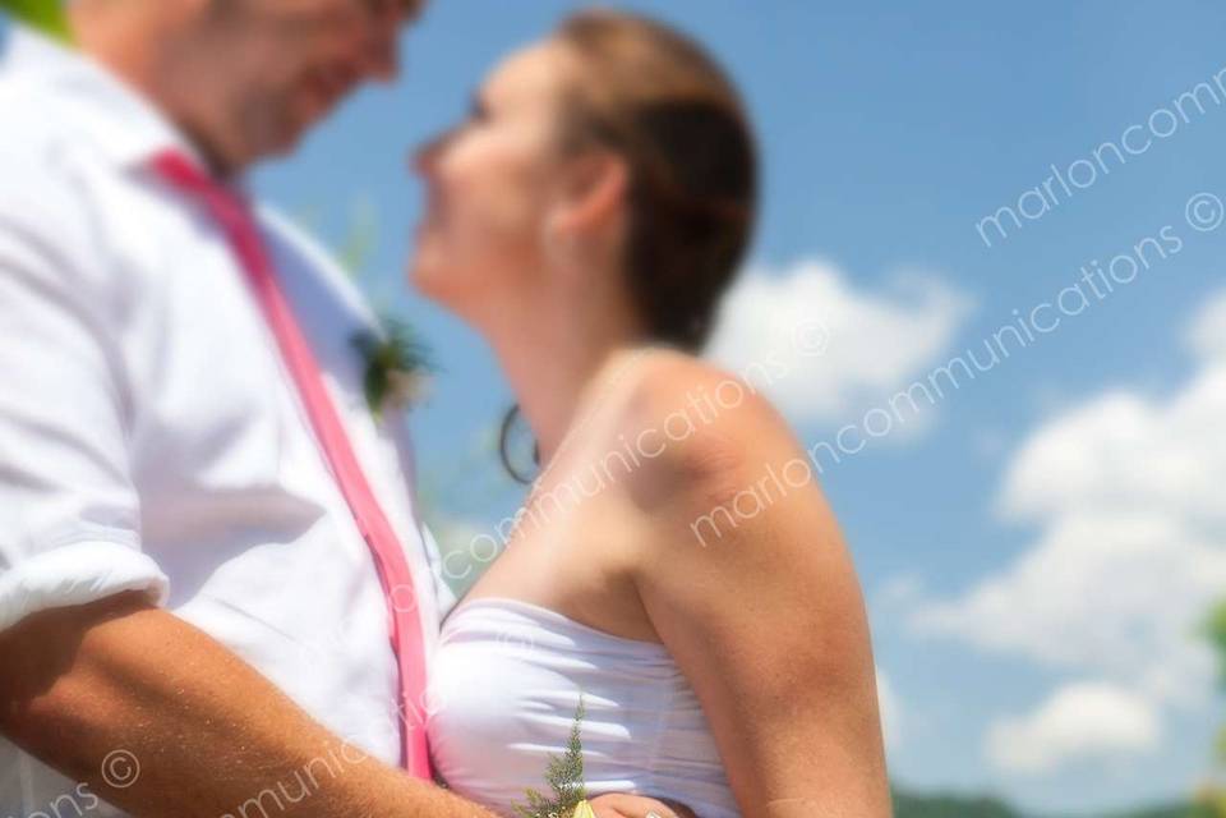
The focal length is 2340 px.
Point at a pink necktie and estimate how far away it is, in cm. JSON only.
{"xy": [327, 442], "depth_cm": 154.0}
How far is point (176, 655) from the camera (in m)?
1.388
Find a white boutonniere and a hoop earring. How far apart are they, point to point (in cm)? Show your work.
White boutonniere: at (393, 367), depth: about 165.7 cm
Hoop earring: at (507, 447), depth: about 177.3 cm
Offset across the image: about 9.5 cm
Depth offset = 177.3 - 165.7 = 11.6 cm
Distance = sqrt(offset across the image^2 + depth offset^2) = sqrt(9.5^2 + 11.6^2) = 15.0 cm
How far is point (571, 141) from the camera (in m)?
1.696
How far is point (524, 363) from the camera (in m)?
1.725
